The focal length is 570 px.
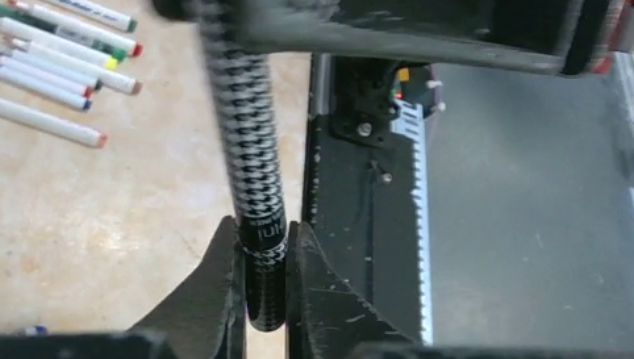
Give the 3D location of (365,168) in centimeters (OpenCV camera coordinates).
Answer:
(4.5, -1.1, 55.8)

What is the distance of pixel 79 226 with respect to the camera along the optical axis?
1.326 ft

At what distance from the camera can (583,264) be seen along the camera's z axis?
67.3cm

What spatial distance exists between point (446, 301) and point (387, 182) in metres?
0.125

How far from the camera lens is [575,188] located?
72.3cm

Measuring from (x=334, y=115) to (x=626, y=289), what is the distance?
16.34 inches

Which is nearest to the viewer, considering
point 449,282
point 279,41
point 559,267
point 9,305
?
point 279,41

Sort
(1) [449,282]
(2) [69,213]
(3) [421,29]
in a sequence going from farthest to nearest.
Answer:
(1) [449,282], (2) [69,213], (3) [421,29]

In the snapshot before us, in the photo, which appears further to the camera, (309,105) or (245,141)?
(309,105)

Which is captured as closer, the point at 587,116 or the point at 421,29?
the point at 421,29

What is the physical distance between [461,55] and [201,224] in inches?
14.82

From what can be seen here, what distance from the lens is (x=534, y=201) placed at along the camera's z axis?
0.672m

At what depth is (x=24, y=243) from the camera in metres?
0.381

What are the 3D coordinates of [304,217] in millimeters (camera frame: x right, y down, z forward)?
(-12, 34, 513)

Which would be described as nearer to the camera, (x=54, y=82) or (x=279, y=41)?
(x=279, y=41)

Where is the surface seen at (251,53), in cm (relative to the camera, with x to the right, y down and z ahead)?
(-0.9, -1.7, 7.4)

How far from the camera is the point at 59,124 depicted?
416mm

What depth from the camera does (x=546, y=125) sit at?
744 mm

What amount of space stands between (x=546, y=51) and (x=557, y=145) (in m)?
0.675

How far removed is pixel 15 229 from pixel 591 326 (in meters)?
0.580

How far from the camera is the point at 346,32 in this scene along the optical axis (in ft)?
0.274

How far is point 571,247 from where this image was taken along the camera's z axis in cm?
67.5

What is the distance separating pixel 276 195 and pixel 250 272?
0.022 meters
